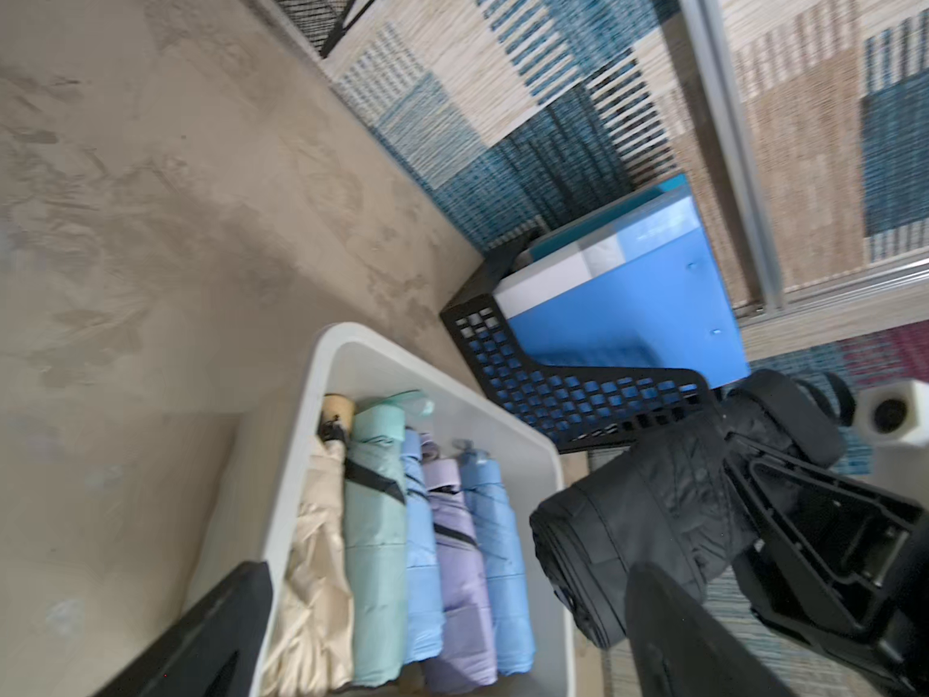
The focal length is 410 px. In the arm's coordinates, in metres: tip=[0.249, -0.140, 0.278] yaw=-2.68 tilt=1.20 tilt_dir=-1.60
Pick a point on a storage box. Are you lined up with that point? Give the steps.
Storage box: at (360, 366)
Going straight down, the gripper lands at: (114, 584)
Offset right in the picture ≈ 0.065 m
Offset up in the picture ≈ 0.120 m
Picture right, in the arm's axes = (cos(yaw), sin(yaw)) = (cos(-2.68), sin(-2.68)) = (-0.895, -0.445)
Picture up, in the arm's axes = (-sin(yaw), cos(yaw)) = (0.445, -0.895)
Move = offset right × picture right + offset up × picture up = 0.065 × (-0.895, -0.445) + 0.120 × (0.445, -0.895) = (-0.005, -0.136) m
Goal = tip + move = (0.249, -0.140) + (-0.005, -0.136) = (0.244, -0.276) m
Length of the move = √((-0.005)² + (-0.136)²) = 0.136 m
Lined up (within 0.02 m)? 0.136 ≥ 0.02, so no
